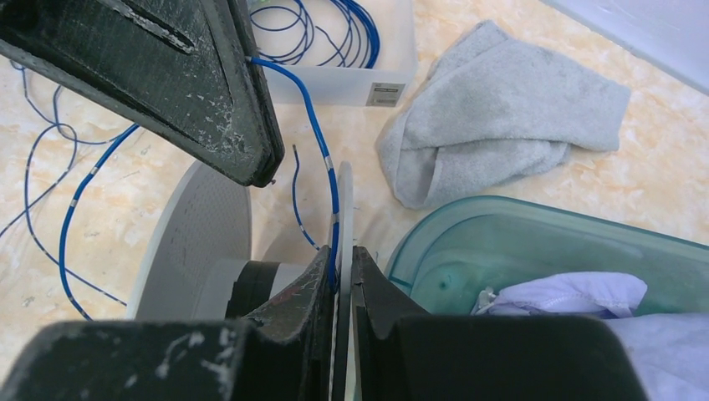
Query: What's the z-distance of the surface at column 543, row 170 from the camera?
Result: 324 mm
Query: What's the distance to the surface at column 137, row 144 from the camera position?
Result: 319 mm
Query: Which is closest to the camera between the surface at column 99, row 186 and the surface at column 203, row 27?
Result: the surface at column 203, row 27
